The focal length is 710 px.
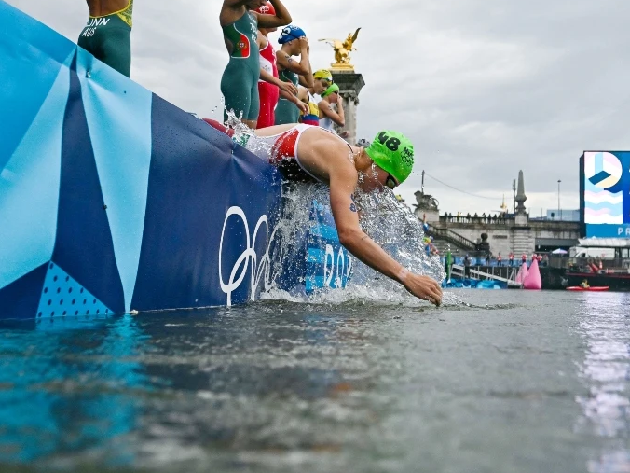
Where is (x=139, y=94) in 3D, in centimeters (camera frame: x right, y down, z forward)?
(-81, -65, 325)

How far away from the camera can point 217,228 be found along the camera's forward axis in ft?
13.2

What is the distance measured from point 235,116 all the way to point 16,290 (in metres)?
3.32

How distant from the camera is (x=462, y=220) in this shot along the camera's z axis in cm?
5123

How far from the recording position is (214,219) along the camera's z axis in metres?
3.97

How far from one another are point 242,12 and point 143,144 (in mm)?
2521

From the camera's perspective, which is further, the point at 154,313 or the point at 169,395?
the point at 154,313

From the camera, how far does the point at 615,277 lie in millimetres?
20386

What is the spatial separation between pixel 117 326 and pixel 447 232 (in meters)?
44.4

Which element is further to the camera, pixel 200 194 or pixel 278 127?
pixel 278 127

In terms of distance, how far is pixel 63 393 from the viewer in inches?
43.6

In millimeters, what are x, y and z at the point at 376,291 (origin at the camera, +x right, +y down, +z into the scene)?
(513, 462, 6036)

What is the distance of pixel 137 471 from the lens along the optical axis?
2.25 ft

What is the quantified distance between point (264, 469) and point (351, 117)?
22.9 meters

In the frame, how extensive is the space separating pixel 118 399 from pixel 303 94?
7703 mm

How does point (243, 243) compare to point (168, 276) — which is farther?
point (243, 243)

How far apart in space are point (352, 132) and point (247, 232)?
63.3ft

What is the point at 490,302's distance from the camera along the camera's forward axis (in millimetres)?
5946

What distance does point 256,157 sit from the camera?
15.4ft

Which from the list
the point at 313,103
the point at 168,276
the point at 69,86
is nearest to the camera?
the point at 69,86

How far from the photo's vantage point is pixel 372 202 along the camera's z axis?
5125 mm

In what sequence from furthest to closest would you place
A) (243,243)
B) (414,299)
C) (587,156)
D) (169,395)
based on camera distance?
(587,156)
(414,299)
(243,243)
(169,395)

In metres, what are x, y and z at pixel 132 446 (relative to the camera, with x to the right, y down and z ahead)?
(-0.20, 0.23, 0.78)
